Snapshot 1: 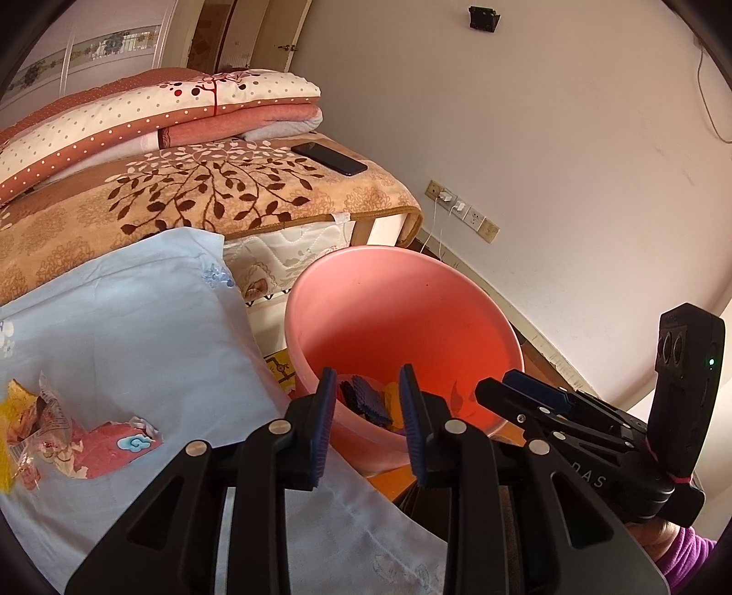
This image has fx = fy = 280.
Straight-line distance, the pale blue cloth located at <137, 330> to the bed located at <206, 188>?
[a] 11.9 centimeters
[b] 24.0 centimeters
b
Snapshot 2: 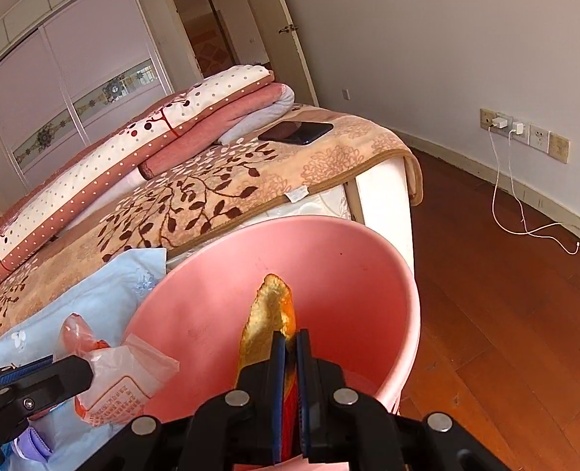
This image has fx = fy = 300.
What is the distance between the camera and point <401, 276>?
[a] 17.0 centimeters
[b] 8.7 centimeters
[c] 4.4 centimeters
a
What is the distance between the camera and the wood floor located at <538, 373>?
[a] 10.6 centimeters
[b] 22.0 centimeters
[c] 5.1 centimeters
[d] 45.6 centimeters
d
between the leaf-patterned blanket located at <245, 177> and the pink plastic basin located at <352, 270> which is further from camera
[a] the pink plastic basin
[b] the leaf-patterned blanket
b
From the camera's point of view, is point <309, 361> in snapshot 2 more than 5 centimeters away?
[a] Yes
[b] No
a
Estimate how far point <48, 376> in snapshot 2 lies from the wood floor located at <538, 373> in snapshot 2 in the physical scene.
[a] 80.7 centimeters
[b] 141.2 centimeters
a
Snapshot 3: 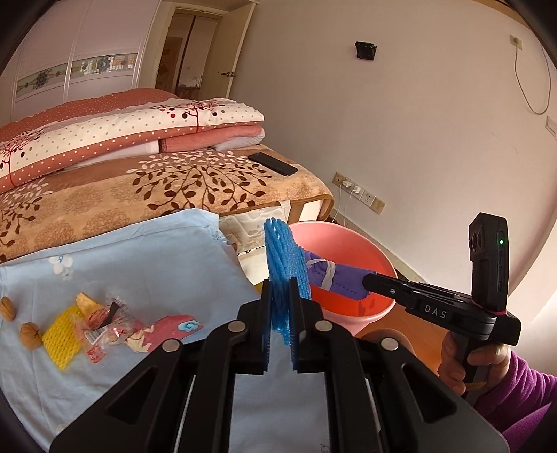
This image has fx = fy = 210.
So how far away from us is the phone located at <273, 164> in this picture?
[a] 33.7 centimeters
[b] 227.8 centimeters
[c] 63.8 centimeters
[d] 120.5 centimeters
c
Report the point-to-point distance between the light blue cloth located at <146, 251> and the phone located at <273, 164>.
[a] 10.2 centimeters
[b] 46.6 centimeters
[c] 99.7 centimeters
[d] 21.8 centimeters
b
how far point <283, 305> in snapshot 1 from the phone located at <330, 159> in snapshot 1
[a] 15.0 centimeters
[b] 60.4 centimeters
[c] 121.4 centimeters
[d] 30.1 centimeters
d
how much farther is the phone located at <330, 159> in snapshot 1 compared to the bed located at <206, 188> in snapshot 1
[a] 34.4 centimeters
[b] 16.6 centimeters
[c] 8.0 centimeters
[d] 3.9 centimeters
b
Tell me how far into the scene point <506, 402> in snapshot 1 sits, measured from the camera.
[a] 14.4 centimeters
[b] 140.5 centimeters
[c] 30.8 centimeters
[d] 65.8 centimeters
a
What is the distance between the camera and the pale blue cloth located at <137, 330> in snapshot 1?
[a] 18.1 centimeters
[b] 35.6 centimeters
a
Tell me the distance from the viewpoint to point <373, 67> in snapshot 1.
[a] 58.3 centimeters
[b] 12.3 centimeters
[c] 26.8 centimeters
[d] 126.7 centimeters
d
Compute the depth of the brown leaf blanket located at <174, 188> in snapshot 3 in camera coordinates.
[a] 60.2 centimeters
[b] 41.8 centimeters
b
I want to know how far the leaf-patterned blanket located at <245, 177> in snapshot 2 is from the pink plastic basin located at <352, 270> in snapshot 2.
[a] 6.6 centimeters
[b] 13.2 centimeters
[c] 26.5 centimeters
c
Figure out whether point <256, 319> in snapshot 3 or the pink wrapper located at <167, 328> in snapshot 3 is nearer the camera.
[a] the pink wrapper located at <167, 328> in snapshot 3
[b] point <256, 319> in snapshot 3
b
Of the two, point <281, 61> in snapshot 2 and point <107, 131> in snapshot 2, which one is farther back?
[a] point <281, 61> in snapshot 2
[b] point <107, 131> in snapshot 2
a
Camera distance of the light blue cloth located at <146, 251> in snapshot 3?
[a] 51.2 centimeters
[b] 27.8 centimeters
b
